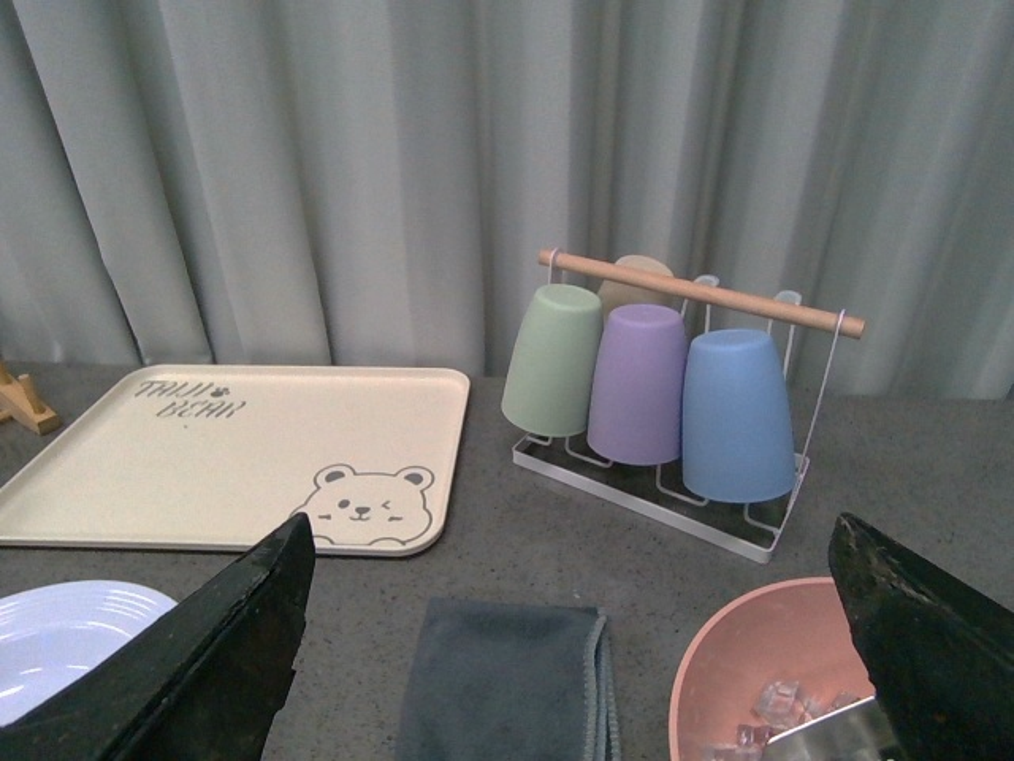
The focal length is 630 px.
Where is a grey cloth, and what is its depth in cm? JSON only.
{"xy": [507, 680], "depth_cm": 37.7}
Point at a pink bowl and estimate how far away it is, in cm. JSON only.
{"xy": [775, 665], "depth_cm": 33.4}
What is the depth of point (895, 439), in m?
0.602
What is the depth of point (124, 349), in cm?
72.2
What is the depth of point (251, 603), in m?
0.078
